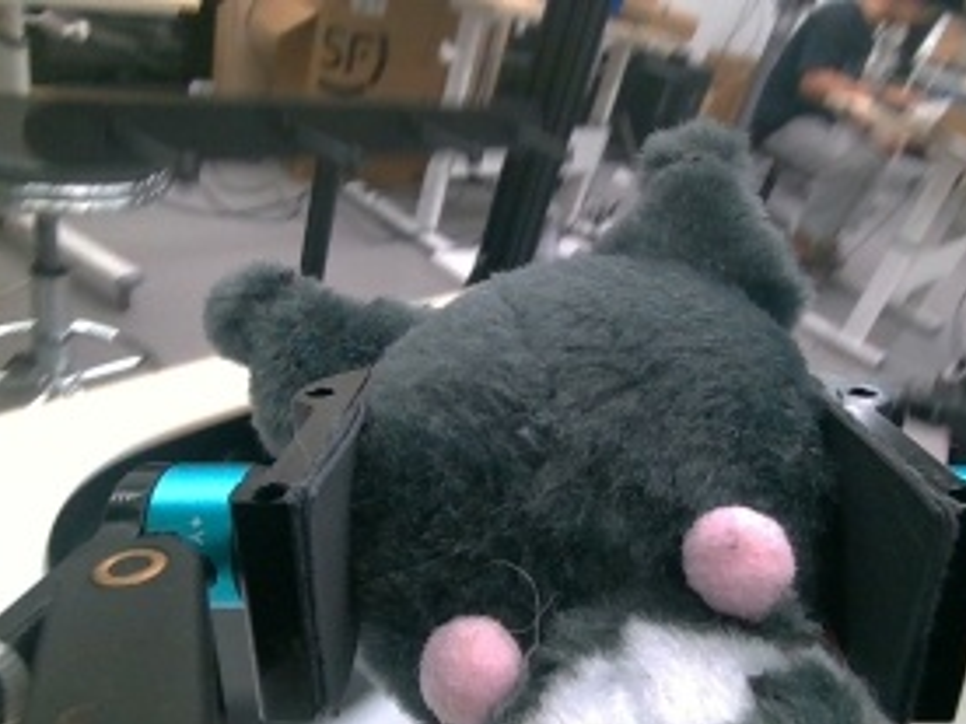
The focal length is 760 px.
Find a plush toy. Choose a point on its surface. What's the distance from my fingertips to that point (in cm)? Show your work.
Where the fingertips would meet: at (579, 470), depth ≈ 11.4 cm
Plush toy: at (593, 477), depth ≈ 8.4 cm
Ahead = object depth - fingertip depth = 8.4 - 11.4 = -3.0 cm
Right of the fingertips ≈ -0.1 cm
Down from the fingertips ≈ -0.1 cm
Straight-line distance = √(ahead² + right² + down²) = √((-3.0)² + (-0.1)² + (-0.1)²) = 3.0 cm
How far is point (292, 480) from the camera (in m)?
0.077
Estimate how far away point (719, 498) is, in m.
0.084
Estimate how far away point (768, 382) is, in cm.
9.1
